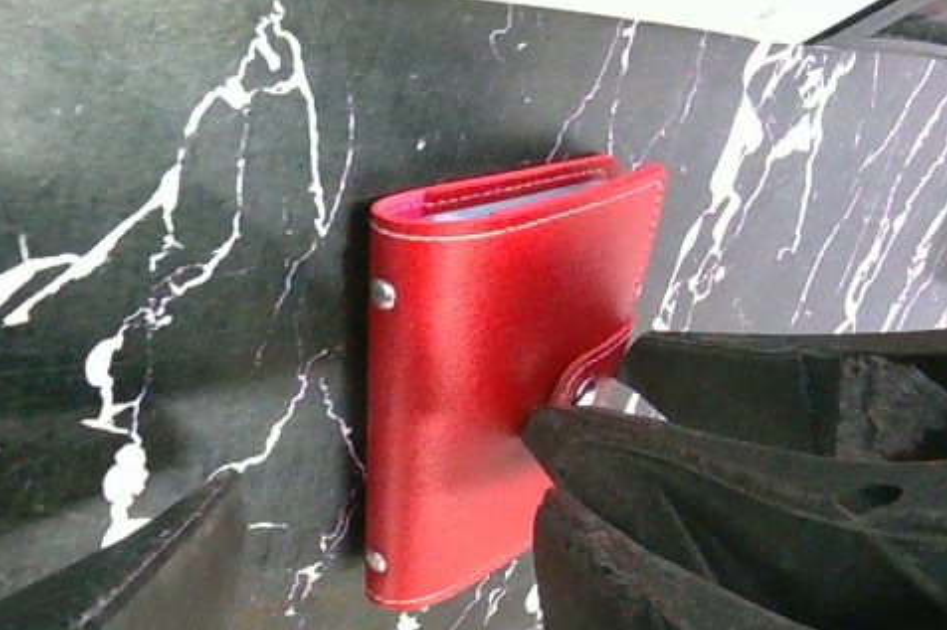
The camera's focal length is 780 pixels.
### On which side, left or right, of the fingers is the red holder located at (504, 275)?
right

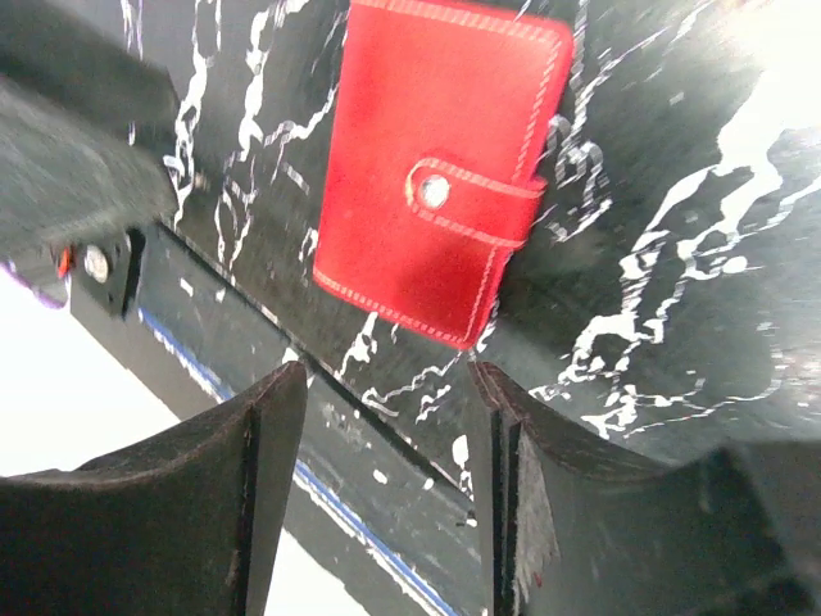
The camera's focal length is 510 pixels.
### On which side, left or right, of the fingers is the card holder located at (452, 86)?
right

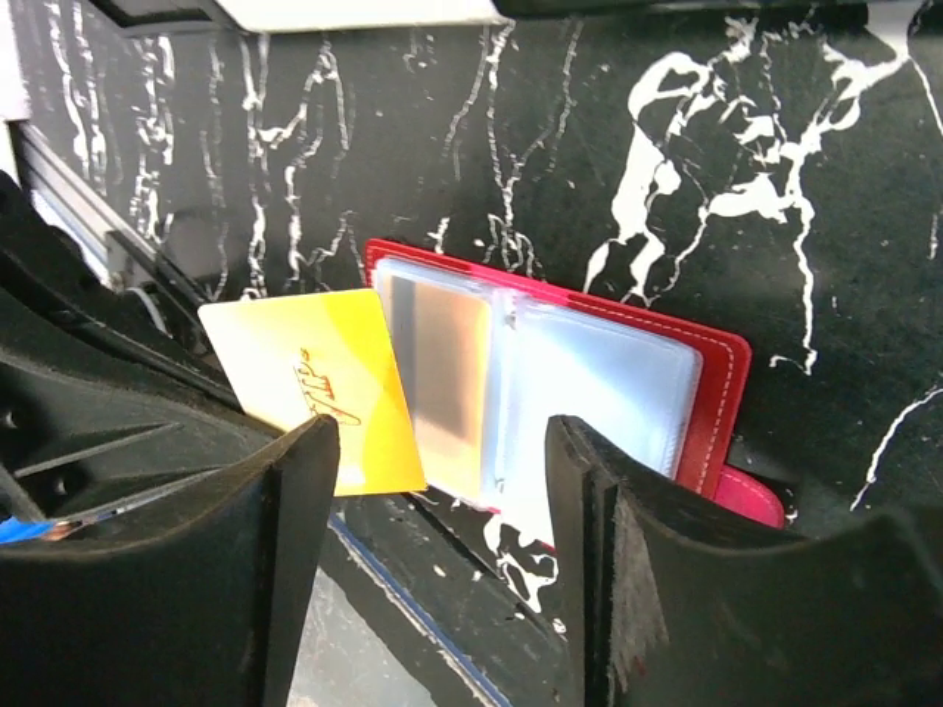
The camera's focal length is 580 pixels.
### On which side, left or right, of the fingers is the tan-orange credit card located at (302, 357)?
left

